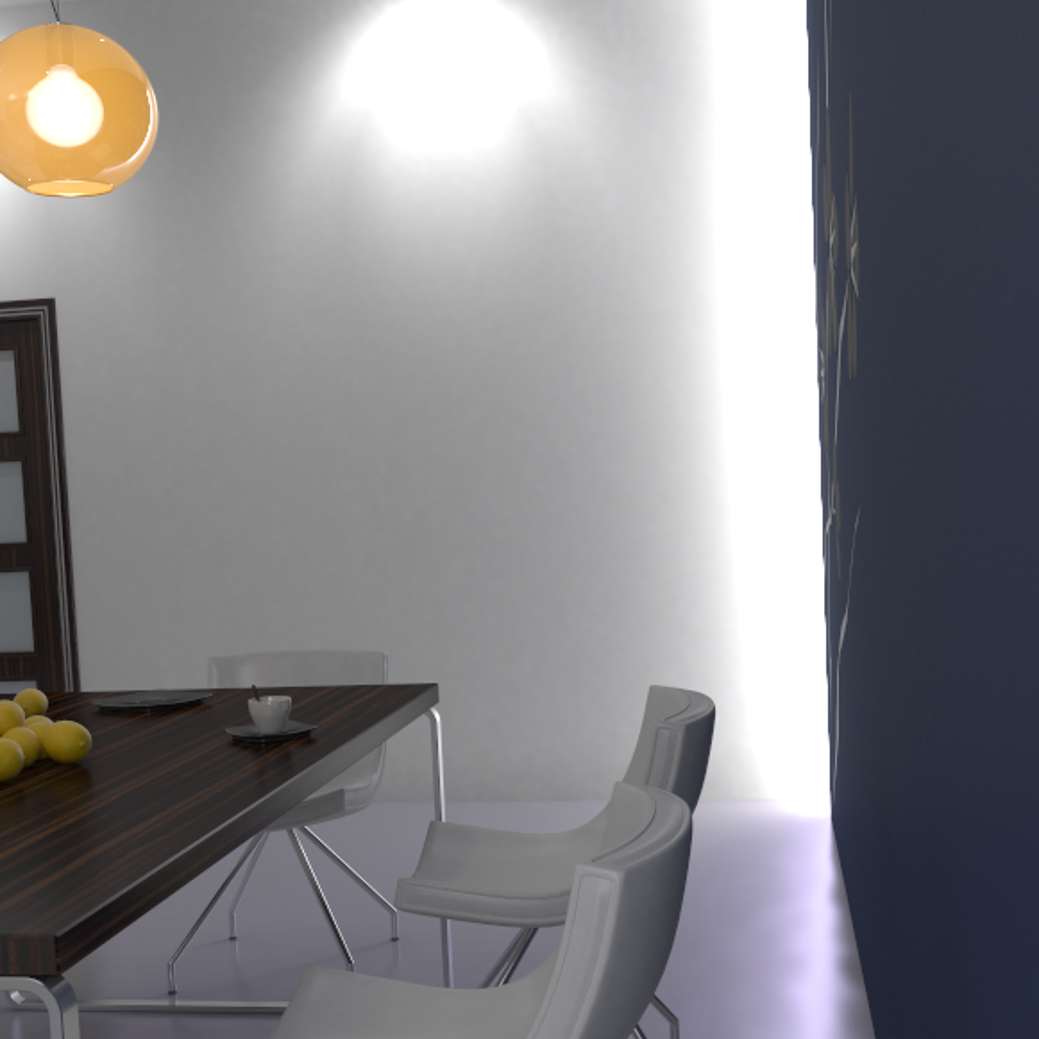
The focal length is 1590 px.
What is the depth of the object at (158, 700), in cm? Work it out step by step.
Endpoints: (94, 700), (207, 700)
Actual size ≈ 25.2 cm
Apparent size = 207 - 94 = 113 px
Depth = focal length * actual size / apparent size = 1590 * 25.2 / 113 = 354.6 cm
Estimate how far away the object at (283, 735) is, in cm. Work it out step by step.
Endpoints: (229, 735), (315, 729)
Actual size ≈ 16.5 cm
Apparent size = sqrt((315 - 229)^2 + (735 - 729)^2) = 86 px
Depth = focal length * actual size / apparent size = 1590 * 16.5 / 86 = 305.1 cm
